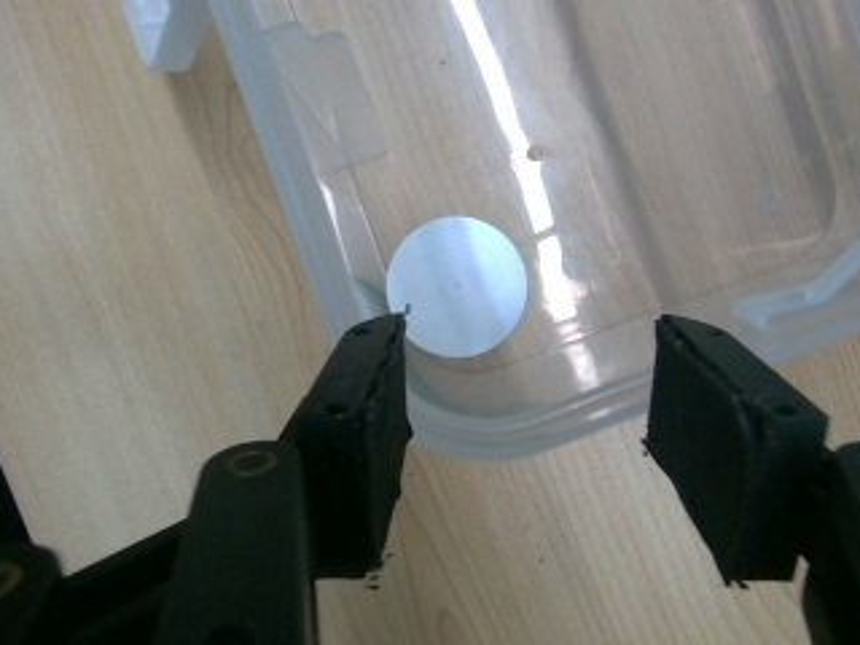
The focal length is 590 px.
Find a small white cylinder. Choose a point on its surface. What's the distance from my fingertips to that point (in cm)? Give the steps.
Where the fingertips would meet: pixel (526, 356), depth ~ 11.2 cm
Small white cylinder: pixel (458, 286), depth ~ 21.2 cm
Ahead = object depth - fingertip depth = 21.2 - 11.2 = 10.0 cm
Right of the fingertips ~ -1.7 cm
Down from the fingertips ~ -1.9 cm
Total distance = sqrt(ahead**2 + right**2 + down**2) = sqrt(10.0**2 + (-1.7)**2 + (-1.9)**2) = 10.3 cm
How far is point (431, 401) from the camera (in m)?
0.219
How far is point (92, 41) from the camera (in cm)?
21.3
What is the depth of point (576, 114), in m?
0.220
